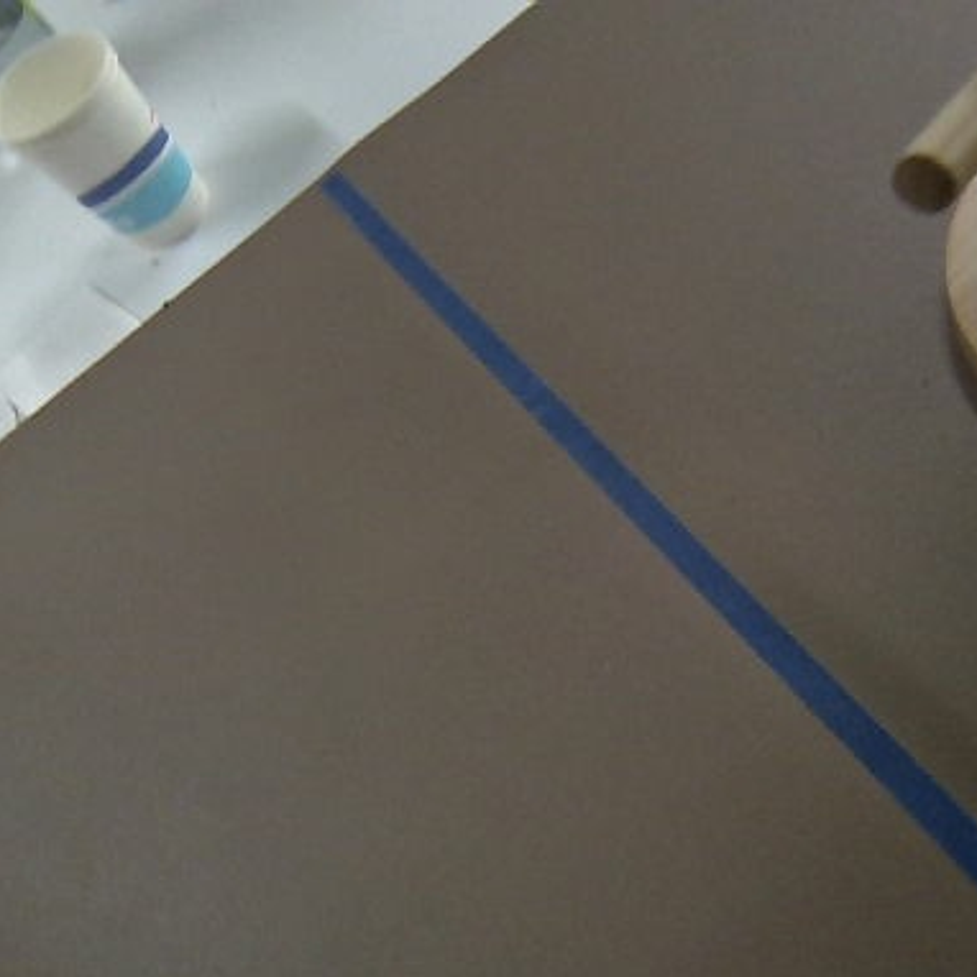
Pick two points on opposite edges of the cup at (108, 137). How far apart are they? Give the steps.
True span ≈ 5.7 cm
Edge pixels: (67, 190), (141, 95)
Span in pixels = √((141 - 67)² + (190 - 95)²) = 120 px
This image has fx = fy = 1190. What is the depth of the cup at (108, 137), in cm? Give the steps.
Depth = focal length · true span / span in pixels = 1190 · 5.7 / 120 = 56.5 cm
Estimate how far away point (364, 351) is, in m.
0.397
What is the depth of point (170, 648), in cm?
37.2
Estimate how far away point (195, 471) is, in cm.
39.9
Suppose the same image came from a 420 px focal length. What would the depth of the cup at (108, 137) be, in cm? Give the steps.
Depth = focal length · true span / span in pixels = 420 · 5.7 / 120 = 19.9 cm
